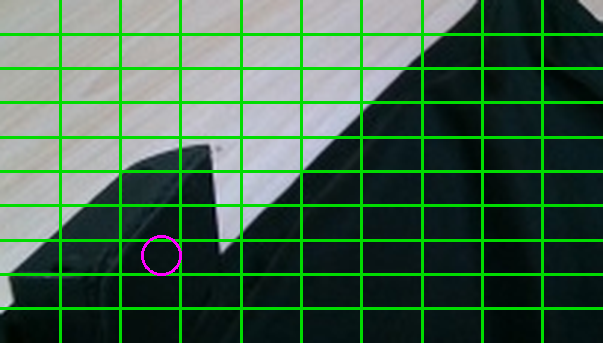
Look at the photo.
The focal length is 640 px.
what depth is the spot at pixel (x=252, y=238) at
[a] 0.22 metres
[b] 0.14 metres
a
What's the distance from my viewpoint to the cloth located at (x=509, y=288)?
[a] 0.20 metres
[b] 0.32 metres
a
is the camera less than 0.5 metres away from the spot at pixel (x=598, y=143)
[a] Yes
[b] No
a
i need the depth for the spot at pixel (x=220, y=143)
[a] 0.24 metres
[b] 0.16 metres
a
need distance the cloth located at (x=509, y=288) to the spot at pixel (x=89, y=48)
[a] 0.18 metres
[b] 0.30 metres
a
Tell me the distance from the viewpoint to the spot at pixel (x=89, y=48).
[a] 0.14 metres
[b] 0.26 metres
b
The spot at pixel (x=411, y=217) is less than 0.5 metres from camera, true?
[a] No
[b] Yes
b
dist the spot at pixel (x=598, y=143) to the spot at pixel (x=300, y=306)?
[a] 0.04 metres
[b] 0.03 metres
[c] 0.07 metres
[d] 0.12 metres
d
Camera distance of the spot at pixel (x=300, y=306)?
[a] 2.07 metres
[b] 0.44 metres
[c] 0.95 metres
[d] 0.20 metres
d
